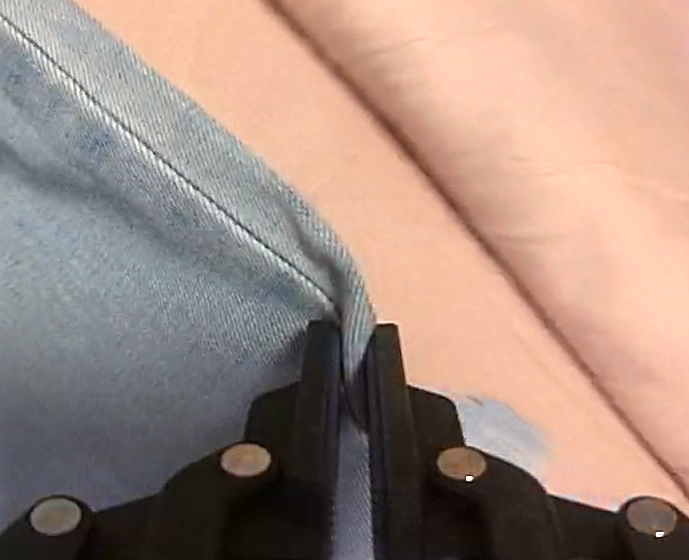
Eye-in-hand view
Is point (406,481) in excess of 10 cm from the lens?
nope
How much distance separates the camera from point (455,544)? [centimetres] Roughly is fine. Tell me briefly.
Point (455,544) has a depth from the camera of 7 cm.
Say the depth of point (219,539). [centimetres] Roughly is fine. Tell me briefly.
Point (219,539) appears at a camera distance of 7 cm.
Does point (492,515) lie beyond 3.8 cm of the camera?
yep
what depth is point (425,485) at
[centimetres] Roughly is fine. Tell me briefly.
Point (425,485) appears at a camera distance of 8 cm.
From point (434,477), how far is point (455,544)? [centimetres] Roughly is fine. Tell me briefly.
Taking depth into account, point (434,477) and point (455,544) are 1 cm apart.
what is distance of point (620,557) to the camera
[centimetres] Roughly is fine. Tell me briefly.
Point (620,557) sits 7 cm from the camera.
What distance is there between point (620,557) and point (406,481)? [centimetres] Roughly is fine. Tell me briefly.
Measured in 3D, the distance from point (620,557) to point (406,481) is 3 cm.
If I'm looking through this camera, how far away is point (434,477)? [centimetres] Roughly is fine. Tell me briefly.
Along the camera's viewing axis, point (434,477) is 8 cm out.
